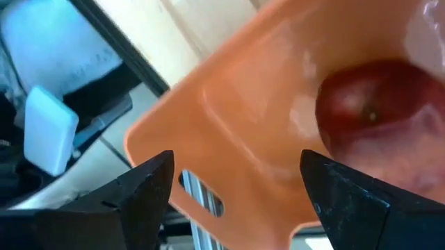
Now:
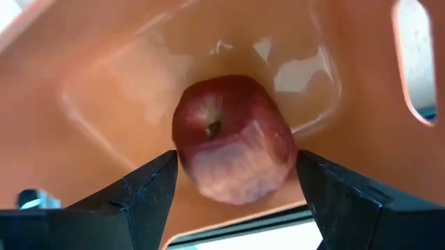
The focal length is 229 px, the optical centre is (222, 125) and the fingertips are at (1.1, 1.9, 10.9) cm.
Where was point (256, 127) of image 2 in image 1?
[431, 112]
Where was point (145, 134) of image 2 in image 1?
[272, 134]
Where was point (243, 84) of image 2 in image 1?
[399, 68]
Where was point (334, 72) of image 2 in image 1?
out of view
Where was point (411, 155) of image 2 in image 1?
out of view
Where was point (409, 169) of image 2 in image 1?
out of view
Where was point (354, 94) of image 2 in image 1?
out of view
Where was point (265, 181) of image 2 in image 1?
[426, 173]
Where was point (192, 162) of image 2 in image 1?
[351, 149]
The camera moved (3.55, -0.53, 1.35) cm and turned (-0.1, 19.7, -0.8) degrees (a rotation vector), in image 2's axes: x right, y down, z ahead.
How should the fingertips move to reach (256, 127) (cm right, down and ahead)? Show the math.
Same point in image 1: (431, 112)
Lens distortion: small
Corrected for the turn = (431, 112) rotated by (0.1, -19.7, 0.8) degrees = (318, 116)
Shift in x = 318 - 256 = 62 px
Pixels from centre = 318 - 222 = 96 px
Depth = (focal length * move right - pixels from centre * move ahead) / shift = (229 * 3.55 - 96 * 1.35) / 62 = (812.95 - 129.6) / 62 = 683.35 / 62 = 11.0 cm
Right of the camera = (x - centre x) * depth / focal length = (256 - 222) * 11.0 / 229 = 1.6 cm
Down from the camera = (y - centre y) * depth / focal length = (127 - 125) * 11.0 / 229 = 0.1 cm
From the fingertips = (right, down, depth) - fingertips = (1.6, 0.1, 11.0) - (1.1, 1.9, 10.9) = (0.5, -1.8, 0.1) cm
Would the fingertips close on that exact spot? maybe
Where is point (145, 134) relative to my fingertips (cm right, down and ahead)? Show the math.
Same point in image 1: (272, 134)
Lens distortion: small
Corrected for the turn = (272, 134) rotated by (0.1, -19.7, 0.8) degrees = (192, 134)
Shift in x = 192 - 145 = 47 px
Pixels from centre = 192 - 222 = -30 px
Depth = (focal length * move right - pixels from centre * move ahead) / shift = (229 * 3.55 - (-30) * 1.35) / 47 = (812.95 - (-40.5)) / 47 = 853.45 / 47 = 18.2 cm
Right of the camera = (x - centre x) * depth / focal length = (145 - 222) * 18.2 / 229 = -6.1 cm
Down from the camera = (y - centre y) * depth / focal length = (134 - 125) * 18.2 / 229 = 0.7 cm
From the fingertips = (right, down, depth) - fingertips = (-6.1, 0.7, 18.2) - (1.1, 1.9, 10.9) = (-7.2, -1.2, 7.3) cm
Would the fingertips close on that exact spot? no
